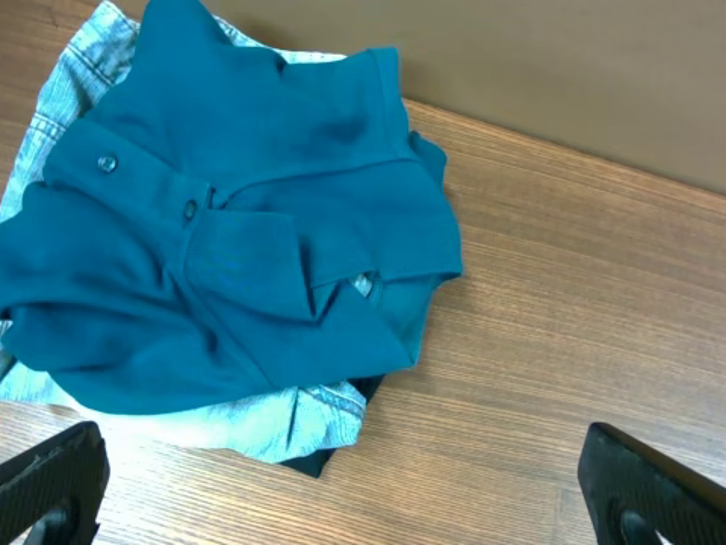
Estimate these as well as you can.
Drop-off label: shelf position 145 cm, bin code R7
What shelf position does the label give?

The label gives a shelf position of 145 cm.

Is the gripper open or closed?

Open

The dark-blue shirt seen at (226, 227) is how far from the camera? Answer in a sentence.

I'd say 25.5 cm.

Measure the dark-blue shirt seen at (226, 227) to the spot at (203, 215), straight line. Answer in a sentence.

It comes to 1.6 cm.

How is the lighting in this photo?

Bright, washed out at lower left

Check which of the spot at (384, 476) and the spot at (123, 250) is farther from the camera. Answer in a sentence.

I'd go with the spot at (384, 476).

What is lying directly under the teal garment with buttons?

A light-blue denim-like cloth

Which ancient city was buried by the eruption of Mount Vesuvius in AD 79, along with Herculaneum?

Pompeii

